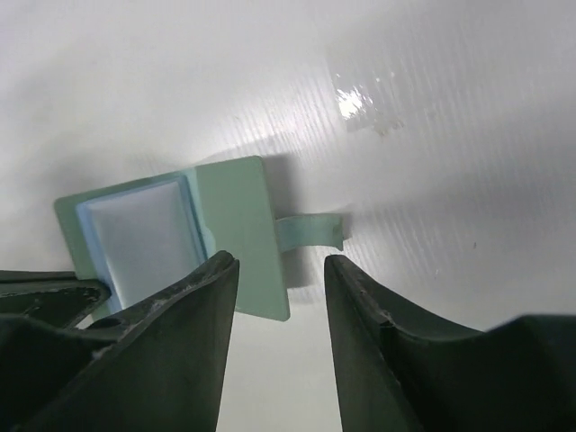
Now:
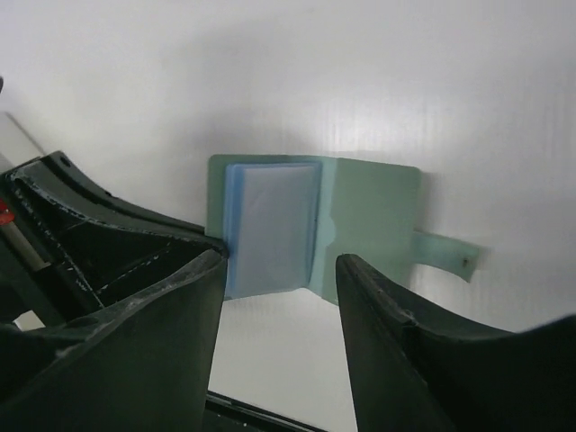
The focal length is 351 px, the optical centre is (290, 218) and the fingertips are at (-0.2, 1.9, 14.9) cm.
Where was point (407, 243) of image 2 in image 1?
[273, 231]
